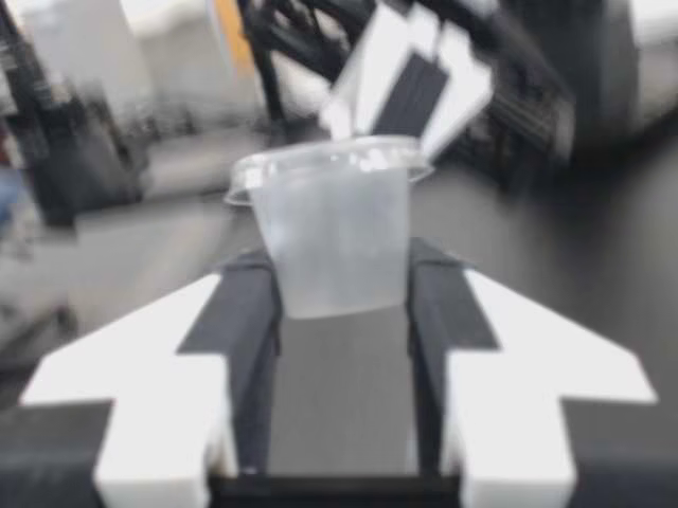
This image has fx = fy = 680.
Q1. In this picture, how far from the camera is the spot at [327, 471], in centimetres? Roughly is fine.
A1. Depth: 35 centimetres.

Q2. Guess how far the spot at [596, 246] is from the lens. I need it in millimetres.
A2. The depth is 465 millimetres.

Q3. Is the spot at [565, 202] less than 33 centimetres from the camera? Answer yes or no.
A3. no

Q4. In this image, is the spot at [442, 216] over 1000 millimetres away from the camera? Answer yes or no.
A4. no

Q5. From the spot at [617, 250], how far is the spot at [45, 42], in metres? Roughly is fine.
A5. I'd say 3.67 metres.

